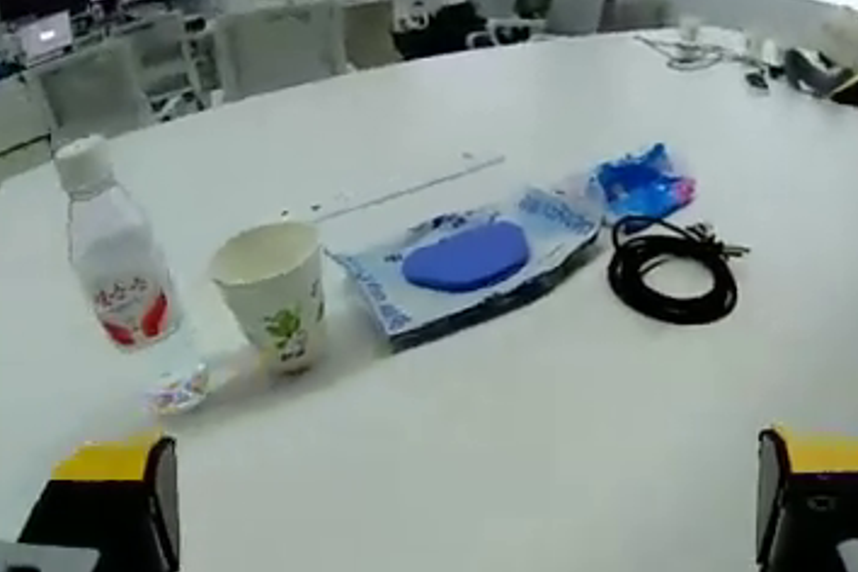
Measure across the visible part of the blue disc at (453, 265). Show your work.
Real span ≈ 10.3 cm
Edge pixels: (410, 280), (527, 241)
Apparent span = √((527 - 410)² + (280 - 241)²) = 123 px
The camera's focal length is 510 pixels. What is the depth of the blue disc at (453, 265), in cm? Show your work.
Depth = focal length × real span / apparent span = 510 × 10.3 / 123 = 42.7 cm
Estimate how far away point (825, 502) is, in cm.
6.3
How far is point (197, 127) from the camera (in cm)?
83.7
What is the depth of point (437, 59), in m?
1.161
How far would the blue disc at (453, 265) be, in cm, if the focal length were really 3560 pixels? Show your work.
Depth = focal length × real span / apparent span = 3560 × 10.3 / 123 = 298.1 cm
